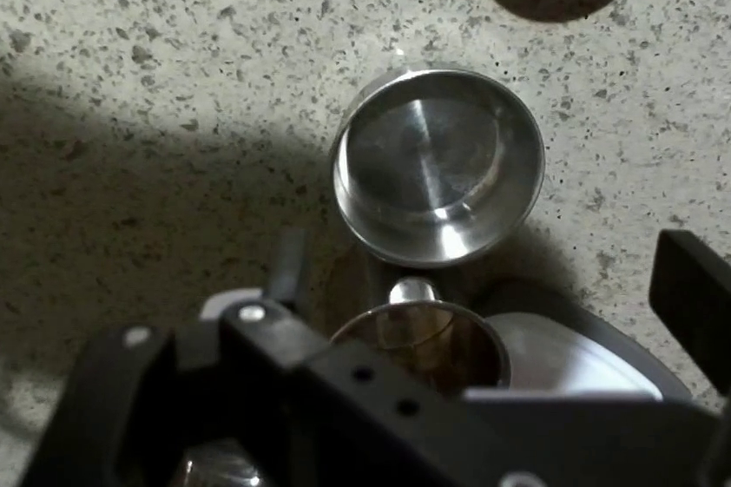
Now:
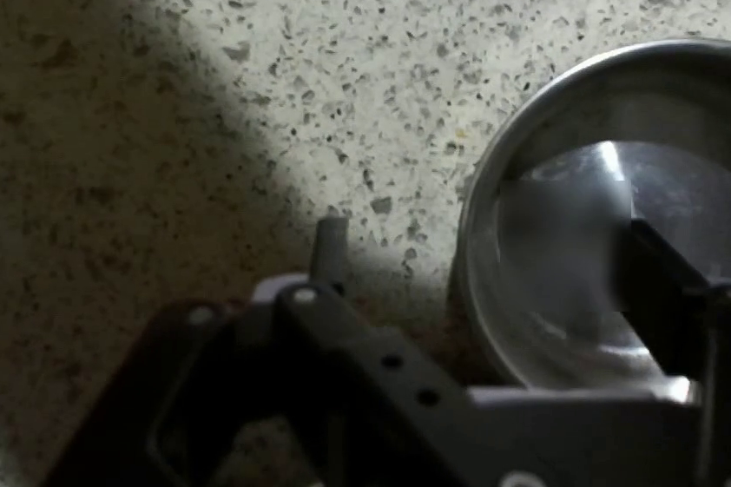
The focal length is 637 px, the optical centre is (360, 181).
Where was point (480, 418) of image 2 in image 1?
on the gripper
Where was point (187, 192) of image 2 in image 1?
[184, 207]
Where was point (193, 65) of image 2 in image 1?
[166, 137]
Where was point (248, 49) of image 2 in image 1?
[198, 121]
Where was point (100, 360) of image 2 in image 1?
[158, 307]
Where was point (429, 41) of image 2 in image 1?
[306, 95]
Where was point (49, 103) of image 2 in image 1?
[81, 177]
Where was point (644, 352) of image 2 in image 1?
[460, 230]
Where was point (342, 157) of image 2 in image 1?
[272, 168]
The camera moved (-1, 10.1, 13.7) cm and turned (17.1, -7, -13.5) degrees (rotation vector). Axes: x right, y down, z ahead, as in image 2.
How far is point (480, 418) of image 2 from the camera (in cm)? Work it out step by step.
Same point in image 1: it moves with the camera, so can't triangulate
Estimated depth: about 8.1 cm
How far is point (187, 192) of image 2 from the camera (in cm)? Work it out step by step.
Same point in image 1: (184, 207)
Lens distortion: small
With the camera's turn undone = (184, 207) rotated by (-17.1, 7, 13.5) degrees = (235, 366)
Shift in y = 366 - 192 = 174 px
Pixels from centre = 366 - 181 = 185 px
Depth = (focal length * move down - pixels from centre * move ahead) / shift = (637 * 10.1 - 185 * 13.7) / 174 = (6433.7 - 2534.5) / 174 = 3899.2 / 174 = 22.4 cm
